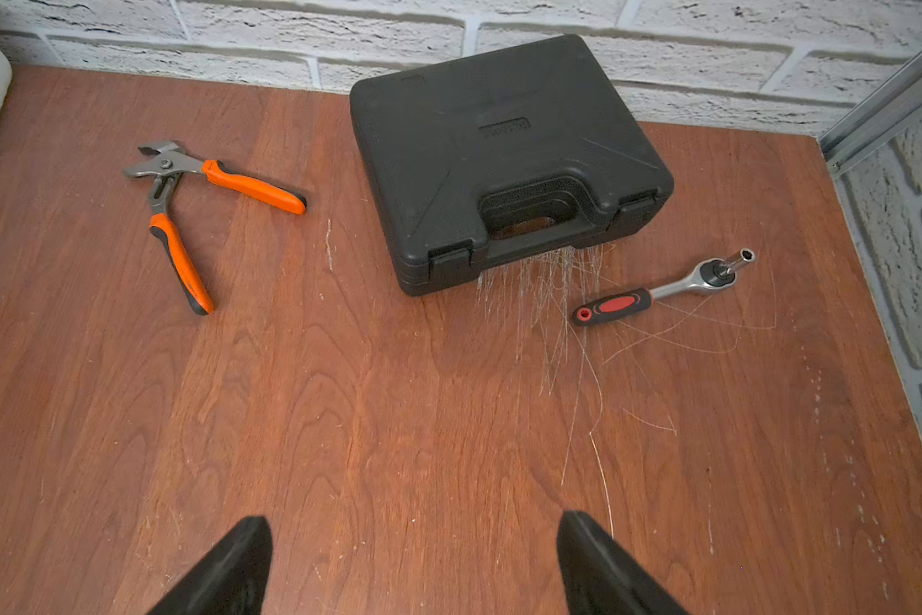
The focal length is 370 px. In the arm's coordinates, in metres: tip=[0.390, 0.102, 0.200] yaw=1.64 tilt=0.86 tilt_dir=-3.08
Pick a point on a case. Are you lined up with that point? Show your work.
Case: at (513, 164)
Going straight down, the gripper lands at: (420, 508)
Error right in the picture ≈ 0.071 m
Error up in the picture ≈ 0.237 m
Picture right, in the arm's axes = (cos(yaw), sin(yaw)) = (cos(1.64), sin(1.64)) = (-0.069, 0.998)
Picture up, in the arm's axes = (-sin(yaw), cos(yaw)) = (-0.998, -0.069)
Move = error right * picture right + error up * picture up = 0.071 * (-0.069, 0.998) + 0.237 * (-0.998, -0.069) = (-0.241, 0.055) m
New position = tip + move = (0.390, 0.102) + (-0.241, 0.055) = (0.149, 0.157) m
Length of the move = sqrt((-0.241)^2 + 0.055^2) = 0.247 m
Lined up (within 0.02 m)? 0.247 >= 0.02, so no
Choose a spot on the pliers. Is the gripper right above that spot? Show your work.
Pliers: at (171, 162)
Going straight down, the gripper lands at: (420, 508)
Error right in the picture ≈ -0.250 m
Error up in the picture ≈ 0.289 m
Picture right, in the arm's axes = (cos(yaw), sin(yaw)) = (cos(1.64), sin(1.64)) = (-0.069, 0.998)
Picture up, in the arm's axes = (-sin(yaw), cos(yaw)) = (-0.998, -0.069)
Move = error right * picture right + error up * picture up = -0.250 * (-0.069, 0.998) + 0.289 * (-0.998, -0.069) = (-0.271, -0.269) m
New position = tip + move = (0.390, 0.102) + (-0.271, -0.269) = (0.119, -0.167) m
Length of the move = sqrt((-0.271)^2 + (-0.269)^2) = 0.382 m
Lined up (within 0.02 m)? 0.382 >= 0.02, so no
